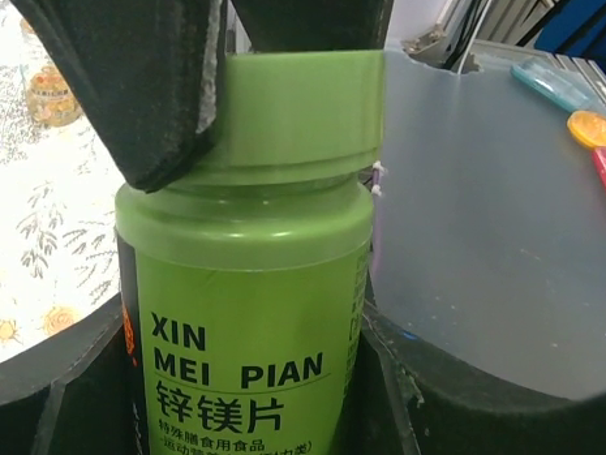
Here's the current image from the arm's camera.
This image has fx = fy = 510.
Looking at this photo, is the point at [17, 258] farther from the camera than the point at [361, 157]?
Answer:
Yes
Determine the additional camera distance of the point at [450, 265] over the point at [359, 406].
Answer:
38.5 centimetres
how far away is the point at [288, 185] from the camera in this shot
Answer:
7.8 centimetres
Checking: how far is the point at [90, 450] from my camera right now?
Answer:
8.5 centimetres
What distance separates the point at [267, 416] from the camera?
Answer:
8.9 centimetres
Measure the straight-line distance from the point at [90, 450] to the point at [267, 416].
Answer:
3.1 centimetres
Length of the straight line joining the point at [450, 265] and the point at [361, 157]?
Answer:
43.2 centimetres
